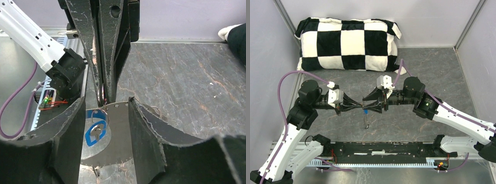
Which way is the blue plastic-headed key at column 95, row 132 from the fingertips, left or right, and how far? Answer in a sentence. The left-right offset of the blue plastic-headed key at column 95, row 132 with respect to the end effector is 10 mm to the left.
